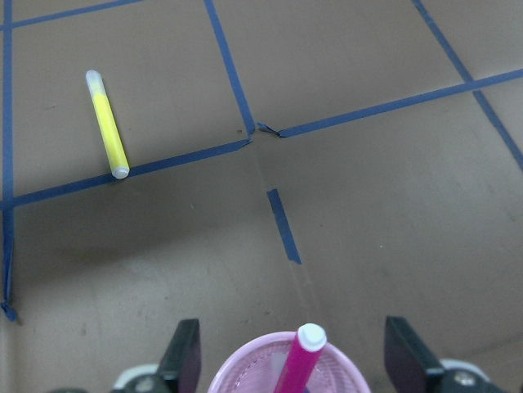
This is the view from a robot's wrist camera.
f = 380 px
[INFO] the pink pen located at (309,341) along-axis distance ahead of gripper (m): 0.03
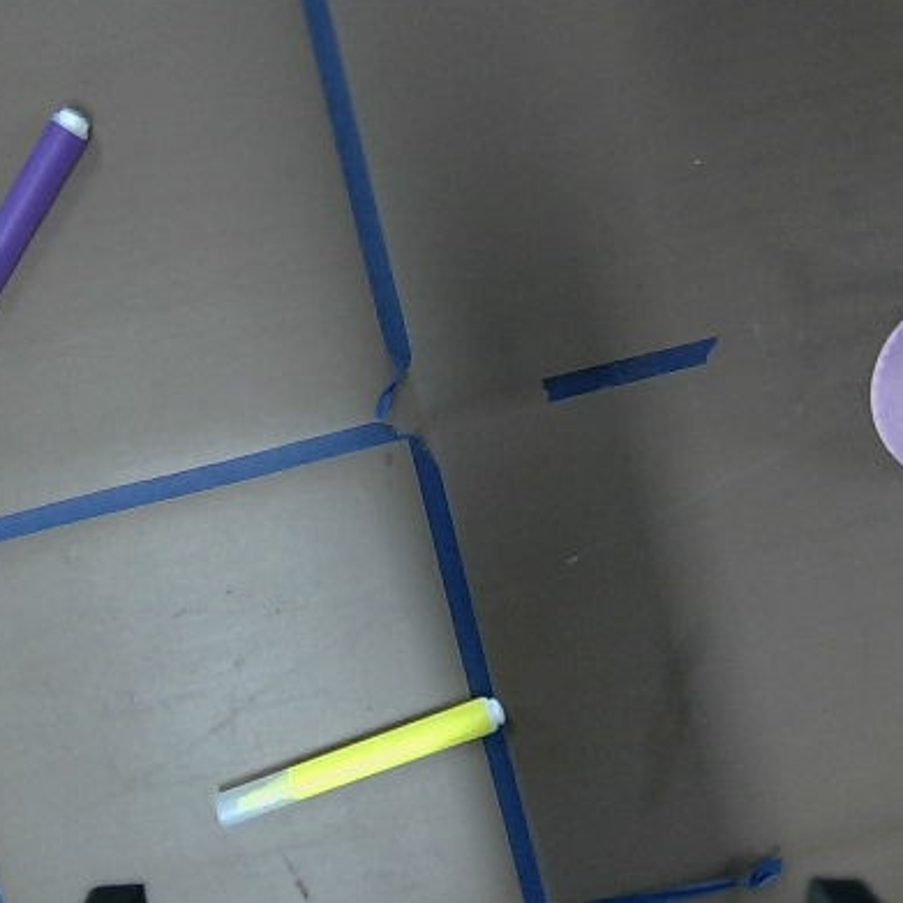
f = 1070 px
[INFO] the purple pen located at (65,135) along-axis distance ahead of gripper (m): 0.28
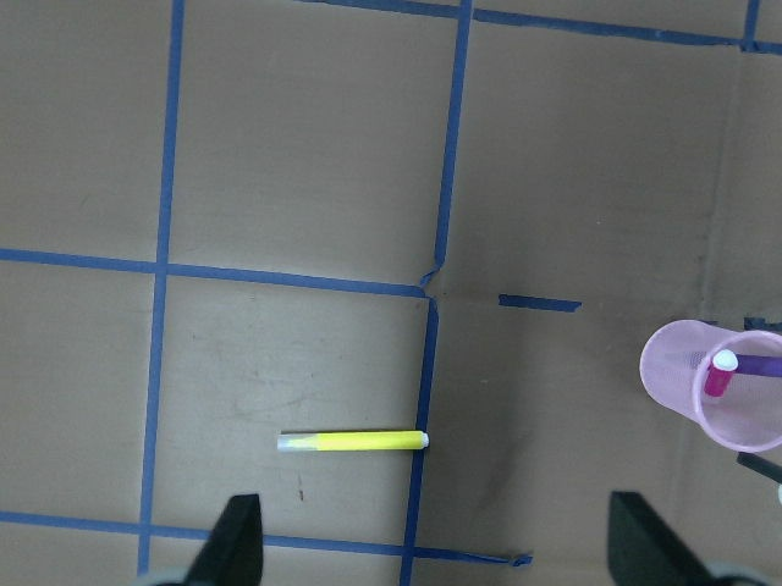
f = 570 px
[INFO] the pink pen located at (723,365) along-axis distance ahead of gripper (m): 0.25
